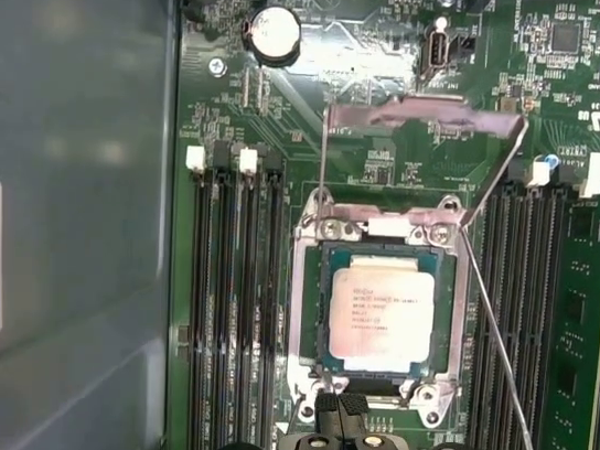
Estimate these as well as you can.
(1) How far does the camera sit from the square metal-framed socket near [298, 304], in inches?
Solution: The camera is separated from the square metal-framed socket near [298, 304] by 7.4 inches.
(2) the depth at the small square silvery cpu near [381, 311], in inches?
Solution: The small square silvery cpu near [381, 311] sits 7.1 inches from the camera.
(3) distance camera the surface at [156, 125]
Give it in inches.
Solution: Along the camera's viewing axis, the surface at [156, 125] is 6.9 inches out.
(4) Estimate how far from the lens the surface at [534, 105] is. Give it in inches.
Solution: The camera is separated from the surface at [534, 105] by 7.4 inches.
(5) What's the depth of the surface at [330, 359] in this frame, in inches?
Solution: The distance between the lens and the surface at [330, 359] is 7.3 inches.
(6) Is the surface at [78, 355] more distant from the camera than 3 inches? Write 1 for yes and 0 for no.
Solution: 1
